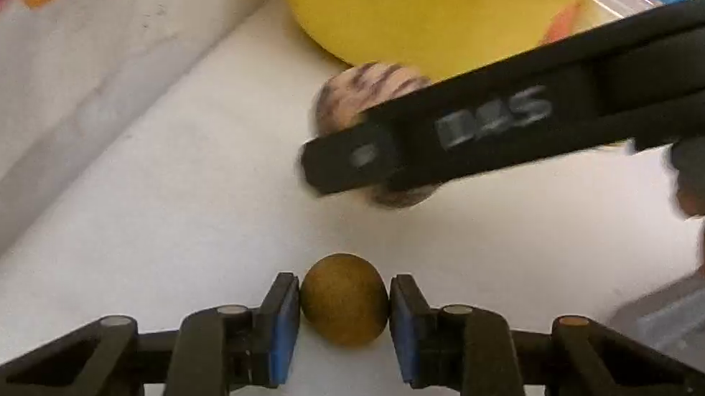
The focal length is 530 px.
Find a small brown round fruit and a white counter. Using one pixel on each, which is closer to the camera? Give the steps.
Small brown round fruit: at (343, 299), depth ≈ 13.9 cm
White counter: at (195, 192), depth ≈ 19.8 cm
Compare the depths: 13.9 < 19.8
Answer: small brown round fruit
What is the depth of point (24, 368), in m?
0.072
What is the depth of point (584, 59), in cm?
8.0
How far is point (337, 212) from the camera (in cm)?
21.5
